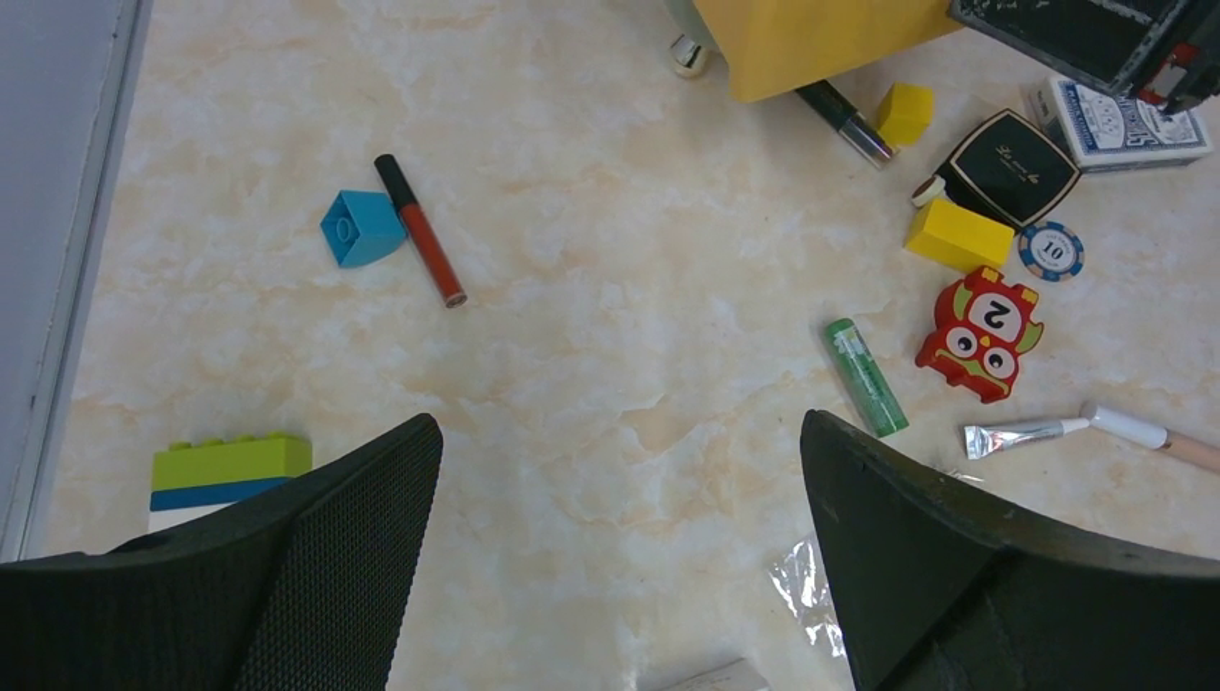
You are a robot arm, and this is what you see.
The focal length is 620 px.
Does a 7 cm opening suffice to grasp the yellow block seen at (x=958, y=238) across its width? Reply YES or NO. YES
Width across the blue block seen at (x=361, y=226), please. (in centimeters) 4.2 cm
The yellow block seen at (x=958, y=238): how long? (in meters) 0.055 m
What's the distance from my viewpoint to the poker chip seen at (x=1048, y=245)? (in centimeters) 38.1 cm
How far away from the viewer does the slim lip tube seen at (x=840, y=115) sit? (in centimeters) 39.2 cm
